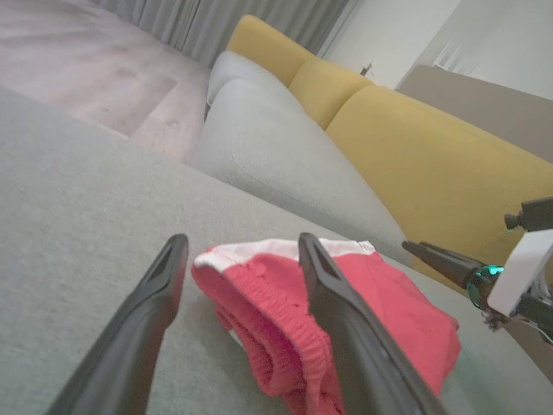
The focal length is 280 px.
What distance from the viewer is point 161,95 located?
164.6cm

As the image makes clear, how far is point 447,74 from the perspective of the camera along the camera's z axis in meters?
1.510

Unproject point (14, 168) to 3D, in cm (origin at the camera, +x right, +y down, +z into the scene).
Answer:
(-19.9, -3.1, 18.9)

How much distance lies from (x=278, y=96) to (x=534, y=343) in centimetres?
130.6

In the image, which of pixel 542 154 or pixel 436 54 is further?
pixel 436 54

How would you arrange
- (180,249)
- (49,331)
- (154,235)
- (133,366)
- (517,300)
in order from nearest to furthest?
(133,366)
(180,249)
(49,331)
(154,235)
(517,300)

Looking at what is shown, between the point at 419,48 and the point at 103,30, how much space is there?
2319 millimetres

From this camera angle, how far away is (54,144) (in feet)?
0.783

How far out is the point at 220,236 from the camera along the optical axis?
0.261 m

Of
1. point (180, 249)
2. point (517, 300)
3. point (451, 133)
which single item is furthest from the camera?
point (451, 133)

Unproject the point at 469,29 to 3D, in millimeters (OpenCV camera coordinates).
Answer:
(1089, -1006, 1712)

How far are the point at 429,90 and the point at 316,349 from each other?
176.7 cm

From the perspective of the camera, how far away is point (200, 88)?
2287 mm

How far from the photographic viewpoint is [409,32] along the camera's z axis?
6.352ft

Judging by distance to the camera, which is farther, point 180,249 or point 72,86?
point 72,86

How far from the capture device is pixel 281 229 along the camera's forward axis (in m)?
0.349

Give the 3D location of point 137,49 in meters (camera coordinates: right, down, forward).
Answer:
(-1.135, -1.307, 2.222)

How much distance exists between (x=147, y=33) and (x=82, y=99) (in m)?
2.474

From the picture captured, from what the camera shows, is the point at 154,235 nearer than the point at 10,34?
Yes

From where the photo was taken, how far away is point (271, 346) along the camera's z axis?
0.152 m

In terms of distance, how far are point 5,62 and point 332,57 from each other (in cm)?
272.3

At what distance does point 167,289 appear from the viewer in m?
0.078

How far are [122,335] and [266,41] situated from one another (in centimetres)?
292.1
